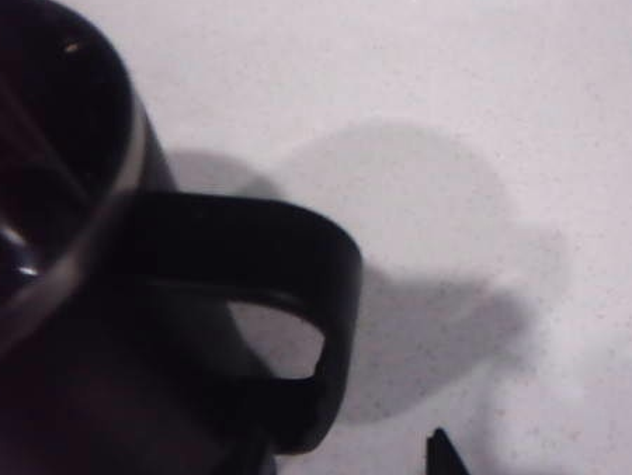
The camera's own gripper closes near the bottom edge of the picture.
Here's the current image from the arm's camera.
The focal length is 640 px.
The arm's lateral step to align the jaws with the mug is 39 millimetres left.
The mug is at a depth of 106 millimetres.
